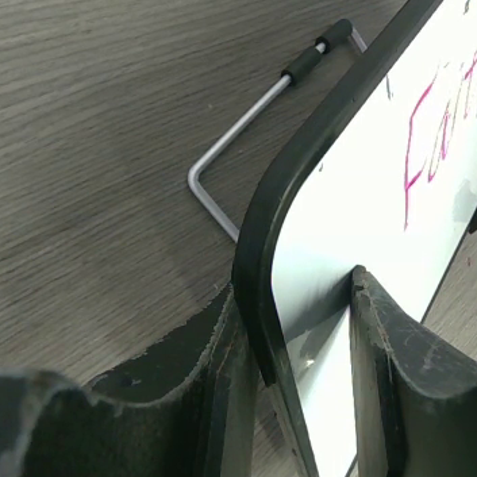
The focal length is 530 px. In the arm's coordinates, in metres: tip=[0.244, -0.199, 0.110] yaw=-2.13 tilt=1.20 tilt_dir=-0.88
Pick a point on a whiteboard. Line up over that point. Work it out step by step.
Whiteboard: pixel (377, 185)
Spot straight below the gripper: (156, 296)
Gap right in the picture ≈ 0.005 m
Gap up in the picture ≈ 0.023 m
Picture right, in the arm's axes = (cos(yaw), sin(yaw)) = (cos(-2.13), sin(-2.13)) = (-0.531, -0.848)
Picture up, in the arm's axes = (-sin(yaw), cos(yaw)) = (0.848, -0.531)
Move = gap right × picture right + gap up × picture up = 0.005 × (-0.531, -0.848) + 0.023 × (0.848, -0.531) = (0.017, -0.016) m
New position = tip + move = (0.244, -0.199) + (0.017, -0.016) = (0.261, -0.215) m
Distance to move = √(0.017² + (-0.016)²) = 0.023 m
Already lined up (within 0.02 m)? 0.023 ≥ 0.02, so no
